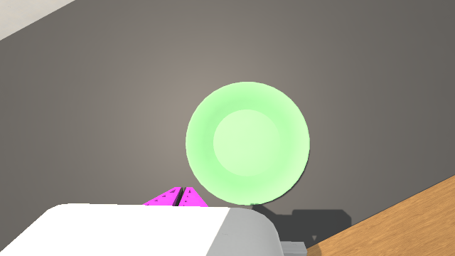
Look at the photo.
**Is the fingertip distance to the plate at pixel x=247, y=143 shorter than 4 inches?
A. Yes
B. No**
B

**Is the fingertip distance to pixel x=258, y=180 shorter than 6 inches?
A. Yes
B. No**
B

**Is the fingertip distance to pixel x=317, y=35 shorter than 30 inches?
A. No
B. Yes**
B

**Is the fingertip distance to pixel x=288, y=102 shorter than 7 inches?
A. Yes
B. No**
B

